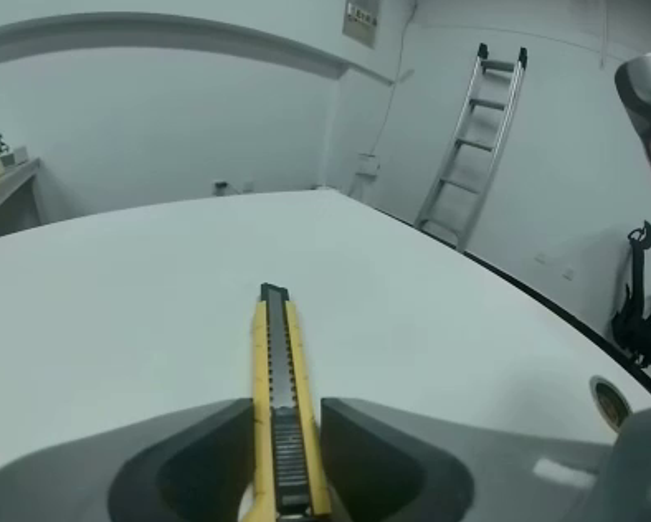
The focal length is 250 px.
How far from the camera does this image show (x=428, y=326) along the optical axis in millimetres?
194

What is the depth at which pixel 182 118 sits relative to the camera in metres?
1.26

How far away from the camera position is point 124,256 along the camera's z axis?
0.618 ft

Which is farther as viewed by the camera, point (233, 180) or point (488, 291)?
point (233, 180)

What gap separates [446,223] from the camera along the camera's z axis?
7.231 ft

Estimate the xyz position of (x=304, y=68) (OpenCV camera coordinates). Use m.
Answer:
(-0.111, -1.470, 1.649)

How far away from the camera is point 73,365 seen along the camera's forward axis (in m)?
0.09

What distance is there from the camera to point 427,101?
214.1cm

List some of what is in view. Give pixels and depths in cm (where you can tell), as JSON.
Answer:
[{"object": "table", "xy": [52, 314]}, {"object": "ladder", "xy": [468, 146], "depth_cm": 196.3}]

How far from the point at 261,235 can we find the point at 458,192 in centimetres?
227.1

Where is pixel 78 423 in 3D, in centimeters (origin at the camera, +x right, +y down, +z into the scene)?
(-11.8, 8.0, 7.2)

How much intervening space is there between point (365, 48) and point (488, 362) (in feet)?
8.40

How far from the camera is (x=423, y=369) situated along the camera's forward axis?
15.6 cm

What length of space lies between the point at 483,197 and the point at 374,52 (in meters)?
1.58

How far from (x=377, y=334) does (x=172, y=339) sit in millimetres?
139

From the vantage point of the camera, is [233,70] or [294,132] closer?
[233,70]

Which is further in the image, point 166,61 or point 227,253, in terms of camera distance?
point 166,61

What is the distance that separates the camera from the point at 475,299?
24.0 centimetres
